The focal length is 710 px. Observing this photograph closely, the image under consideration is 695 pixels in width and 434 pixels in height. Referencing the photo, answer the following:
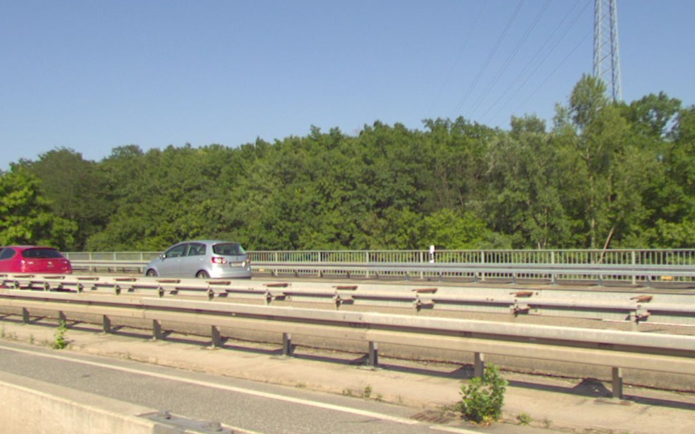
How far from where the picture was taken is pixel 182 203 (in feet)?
198

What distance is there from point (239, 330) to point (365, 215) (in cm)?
4200

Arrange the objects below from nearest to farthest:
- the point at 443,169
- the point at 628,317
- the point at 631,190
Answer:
the point at 628,317, the point at 631,190, the point at 443,169

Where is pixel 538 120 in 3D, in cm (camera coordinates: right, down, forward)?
(1245, -614, 4707)

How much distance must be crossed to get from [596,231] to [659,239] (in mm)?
7627

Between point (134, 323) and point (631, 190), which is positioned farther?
point (631, 190)

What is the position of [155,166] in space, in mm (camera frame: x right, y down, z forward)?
(-20931, -5358, 75994)

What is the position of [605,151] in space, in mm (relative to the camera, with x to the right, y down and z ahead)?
(15835, -3910, 44419)

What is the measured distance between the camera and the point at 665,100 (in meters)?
64.6

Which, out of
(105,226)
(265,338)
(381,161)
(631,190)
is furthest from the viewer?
(105,226)

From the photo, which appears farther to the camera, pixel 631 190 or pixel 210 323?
pixel 631 190

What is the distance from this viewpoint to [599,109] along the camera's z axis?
44.9 m

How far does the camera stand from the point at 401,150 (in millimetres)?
52456

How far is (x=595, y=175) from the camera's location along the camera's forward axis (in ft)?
148

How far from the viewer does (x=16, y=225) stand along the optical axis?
192ft

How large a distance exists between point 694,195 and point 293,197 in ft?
87.8

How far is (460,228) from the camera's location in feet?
155

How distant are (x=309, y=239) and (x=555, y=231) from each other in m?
15.8

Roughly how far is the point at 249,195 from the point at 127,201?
20770 mm

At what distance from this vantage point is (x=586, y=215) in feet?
151

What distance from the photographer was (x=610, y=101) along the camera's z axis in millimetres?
44739

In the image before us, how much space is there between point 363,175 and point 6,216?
94.8 ft

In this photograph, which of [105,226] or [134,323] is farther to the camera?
[105,226]
